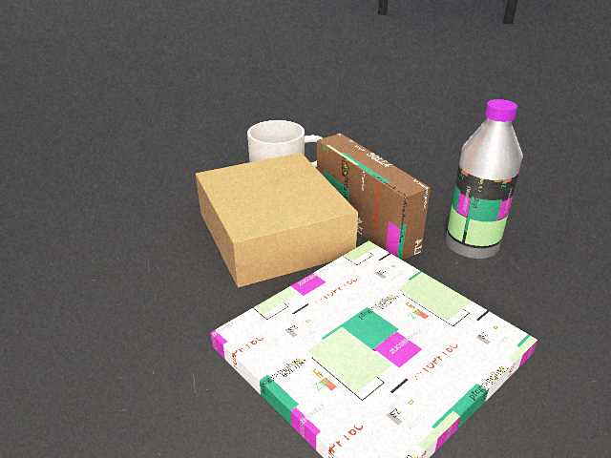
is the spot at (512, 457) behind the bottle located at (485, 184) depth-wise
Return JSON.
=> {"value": false}
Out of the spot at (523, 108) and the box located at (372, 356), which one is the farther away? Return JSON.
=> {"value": "spot at (523, 108)"}
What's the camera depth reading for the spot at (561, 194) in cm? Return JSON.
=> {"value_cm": 75.1}
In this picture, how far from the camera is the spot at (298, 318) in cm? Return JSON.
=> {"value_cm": 51.8}
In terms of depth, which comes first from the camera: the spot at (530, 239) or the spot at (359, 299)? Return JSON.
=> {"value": "spot at (359, 299)"}
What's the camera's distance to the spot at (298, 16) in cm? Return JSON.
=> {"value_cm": 164.8}
